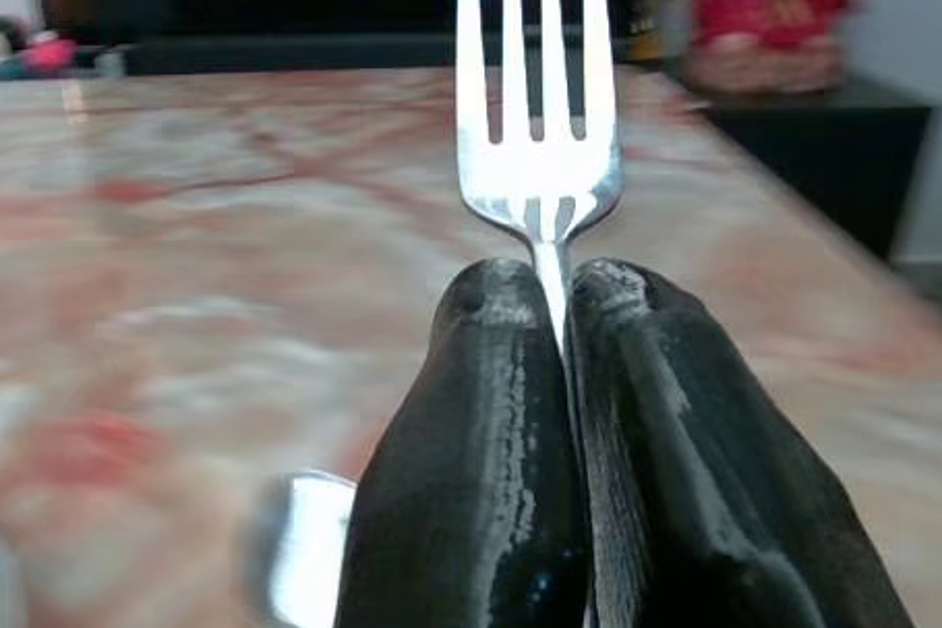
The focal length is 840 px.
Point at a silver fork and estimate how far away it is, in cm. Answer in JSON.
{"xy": [543, 189], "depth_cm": 12.1}
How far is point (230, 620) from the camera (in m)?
0.22
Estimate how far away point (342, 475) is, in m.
0.27
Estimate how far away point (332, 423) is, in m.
0.29
